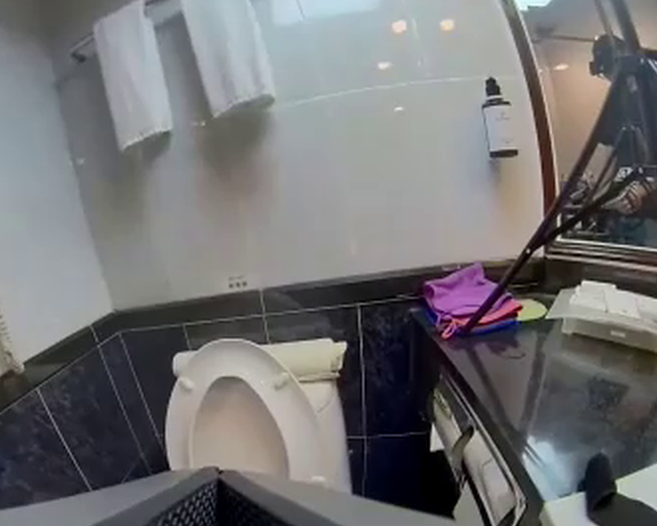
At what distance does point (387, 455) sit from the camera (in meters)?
0.827

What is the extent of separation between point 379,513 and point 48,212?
2.797ft

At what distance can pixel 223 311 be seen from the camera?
730 mm

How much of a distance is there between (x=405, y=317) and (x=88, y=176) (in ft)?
2.982

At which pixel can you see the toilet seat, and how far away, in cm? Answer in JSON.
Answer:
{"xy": [251, 361], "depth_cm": 55.6}

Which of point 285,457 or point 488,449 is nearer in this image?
point 488,449

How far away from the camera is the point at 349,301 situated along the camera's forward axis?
736 mm

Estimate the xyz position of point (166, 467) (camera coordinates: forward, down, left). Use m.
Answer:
(0.809, 0.734, 0.539)

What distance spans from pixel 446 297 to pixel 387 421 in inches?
15.45

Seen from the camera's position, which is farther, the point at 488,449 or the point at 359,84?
the point at 359,84

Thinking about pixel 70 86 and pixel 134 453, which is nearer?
pixel 70 86

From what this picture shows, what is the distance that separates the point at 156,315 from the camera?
2.379 feet

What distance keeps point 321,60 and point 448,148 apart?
0.326 meters

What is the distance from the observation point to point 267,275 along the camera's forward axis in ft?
2.355

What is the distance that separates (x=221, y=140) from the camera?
0.655m

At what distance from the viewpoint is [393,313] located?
745 mm

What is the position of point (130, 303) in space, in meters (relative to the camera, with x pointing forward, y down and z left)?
(0.716, 0.103, 0.550)

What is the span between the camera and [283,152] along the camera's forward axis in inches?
26.33
